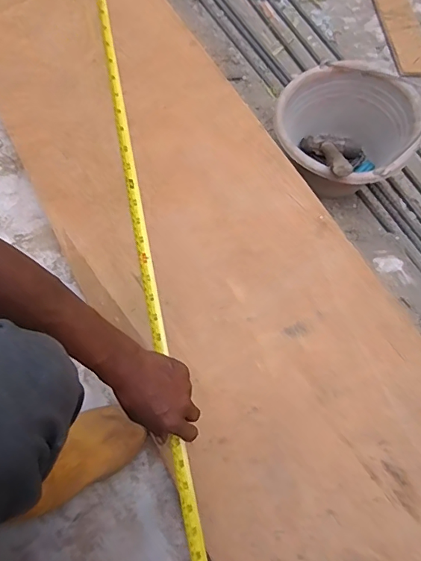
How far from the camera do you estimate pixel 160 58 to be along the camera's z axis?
35.42 inches

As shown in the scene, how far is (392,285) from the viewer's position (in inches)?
34.35

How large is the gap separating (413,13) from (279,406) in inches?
45.93

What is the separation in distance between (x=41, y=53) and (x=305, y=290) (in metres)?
0.740

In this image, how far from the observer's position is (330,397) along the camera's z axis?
25.00 inches

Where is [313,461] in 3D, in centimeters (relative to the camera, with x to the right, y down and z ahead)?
(14.2, 24.9, 61.5)

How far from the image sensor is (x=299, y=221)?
721 millimetres

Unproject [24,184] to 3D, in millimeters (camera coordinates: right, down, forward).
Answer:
(-371, -190, 896)

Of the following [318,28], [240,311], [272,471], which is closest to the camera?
[272,471]

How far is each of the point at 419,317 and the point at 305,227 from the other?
0.311 meters

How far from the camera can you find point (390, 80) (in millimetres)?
842

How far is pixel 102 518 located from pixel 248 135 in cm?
65.9

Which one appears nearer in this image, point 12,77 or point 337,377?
point 337,377

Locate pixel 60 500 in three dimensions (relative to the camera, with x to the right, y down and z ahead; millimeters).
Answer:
(-207, 304, 613)

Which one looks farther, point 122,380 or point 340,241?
point 340,241

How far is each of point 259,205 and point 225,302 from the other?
17.4 centimetres

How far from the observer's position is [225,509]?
0.614m

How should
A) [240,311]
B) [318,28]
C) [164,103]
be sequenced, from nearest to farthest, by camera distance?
[240,311]
[164,103]
[318,28]

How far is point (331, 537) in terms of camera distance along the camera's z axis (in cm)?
57.6

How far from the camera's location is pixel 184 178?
783 mm

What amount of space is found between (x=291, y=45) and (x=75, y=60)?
546 mm

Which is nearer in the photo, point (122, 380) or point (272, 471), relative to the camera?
point (122, 380)

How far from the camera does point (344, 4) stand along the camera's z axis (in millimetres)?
1241
